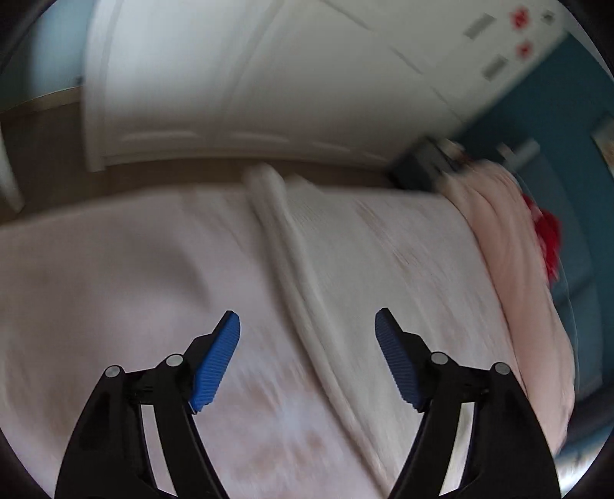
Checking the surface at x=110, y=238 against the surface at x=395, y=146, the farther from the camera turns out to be the surface at x=395, y=146.
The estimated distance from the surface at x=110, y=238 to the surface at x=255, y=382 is 15.1 centimeters.
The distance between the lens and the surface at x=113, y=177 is 54.2 centimeters.
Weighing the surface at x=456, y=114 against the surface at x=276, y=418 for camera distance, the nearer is the surface at x=276, y=418.
